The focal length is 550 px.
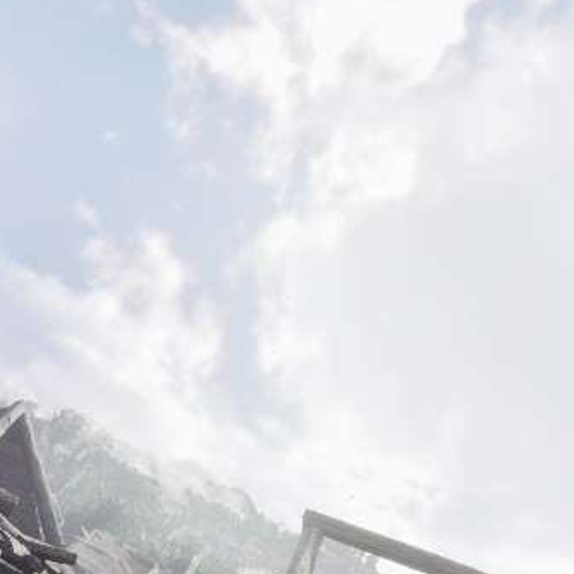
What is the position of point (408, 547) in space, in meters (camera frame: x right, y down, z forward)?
(2.90, 5.90, 13.32)

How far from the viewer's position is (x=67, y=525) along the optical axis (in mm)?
48202

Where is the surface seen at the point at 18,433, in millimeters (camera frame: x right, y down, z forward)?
(-9097, 4845, 20398)

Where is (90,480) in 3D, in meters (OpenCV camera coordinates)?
(-27.39, 26.69, 84.46)

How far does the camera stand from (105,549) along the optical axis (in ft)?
110

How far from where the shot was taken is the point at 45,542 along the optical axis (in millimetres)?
18205

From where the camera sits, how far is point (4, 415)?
778 inches

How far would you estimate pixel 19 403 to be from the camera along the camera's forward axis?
20.7 metres

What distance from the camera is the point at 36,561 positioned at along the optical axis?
11675 mm

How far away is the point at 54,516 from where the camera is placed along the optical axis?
18.5 meters

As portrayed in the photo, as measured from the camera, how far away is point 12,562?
12.1 m

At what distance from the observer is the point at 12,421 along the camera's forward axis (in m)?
19.9
